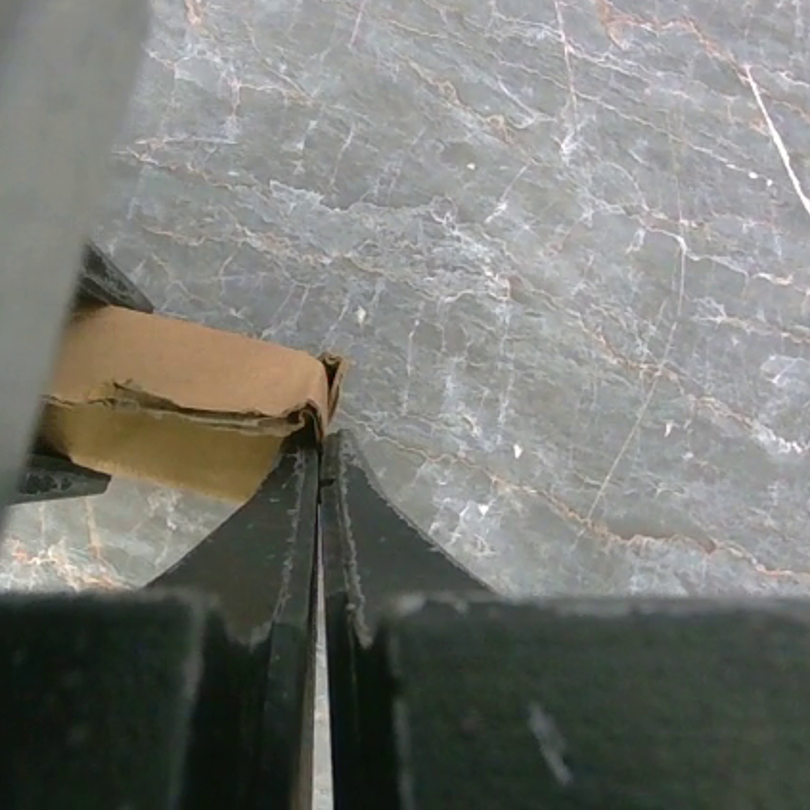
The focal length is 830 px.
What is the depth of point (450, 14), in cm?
33.2
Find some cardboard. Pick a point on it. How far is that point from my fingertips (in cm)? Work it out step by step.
Where the fingertips would meet: pixel (320, 446), depth: about 15.0 cm
Cardboard: pixel (179, 397), depth: about 13.8 cm
Ahead = object depth - fingertip depth = 13.8 - 15.0 = -1.2 cm
Right of the fingertips: about -2.3 cm
Down from the fingertips: about -0.9 cm
Total distance = sqrt(ahead^2 + right^2 + down^2) = sqrt((-1.2)^2 + (-2.3)^2 + (-0.9)^2) = 2.7 cm
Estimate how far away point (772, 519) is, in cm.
29.4
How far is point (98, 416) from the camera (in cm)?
14.0
